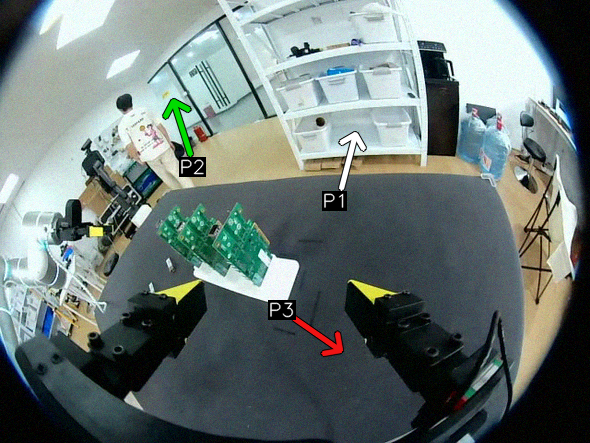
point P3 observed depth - 20 cm
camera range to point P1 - 157 cm
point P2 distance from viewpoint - 366 cm
